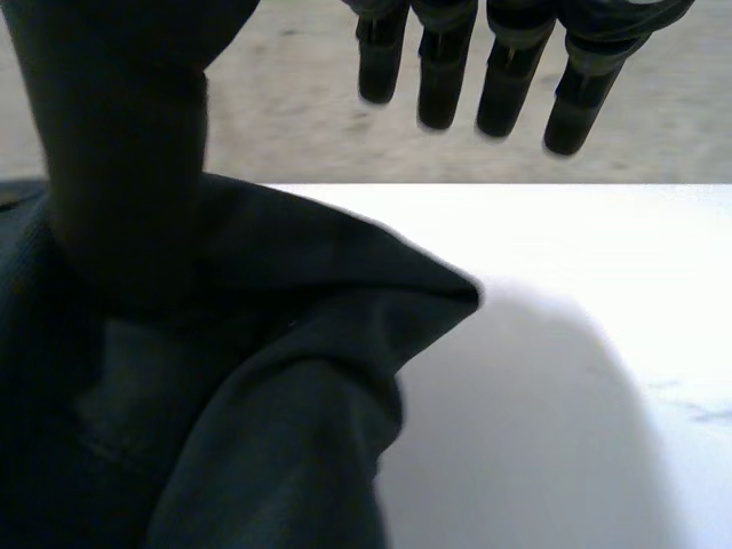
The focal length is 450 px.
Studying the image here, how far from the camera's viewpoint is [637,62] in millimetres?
436

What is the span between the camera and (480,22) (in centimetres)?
44.8

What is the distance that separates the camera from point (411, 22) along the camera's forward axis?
462 mm

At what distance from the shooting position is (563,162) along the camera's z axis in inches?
19.24
